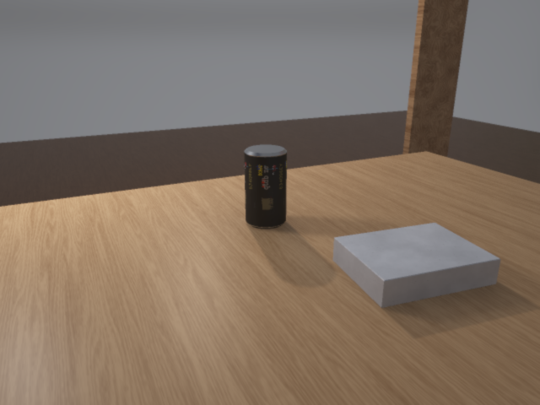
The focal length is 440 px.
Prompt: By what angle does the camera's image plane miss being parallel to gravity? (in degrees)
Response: roughly 20 deg

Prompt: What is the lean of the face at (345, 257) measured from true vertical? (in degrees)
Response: roughly 0 deg

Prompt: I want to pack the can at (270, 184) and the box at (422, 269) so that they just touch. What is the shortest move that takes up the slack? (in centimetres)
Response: roughly 13.1 cm

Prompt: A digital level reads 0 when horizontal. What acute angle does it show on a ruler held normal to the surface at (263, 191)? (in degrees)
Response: roughly 0 deg

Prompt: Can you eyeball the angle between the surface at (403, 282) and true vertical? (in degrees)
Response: roughly 1 deg

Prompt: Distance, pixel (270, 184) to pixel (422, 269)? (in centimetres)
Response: roughly 26.1 cm

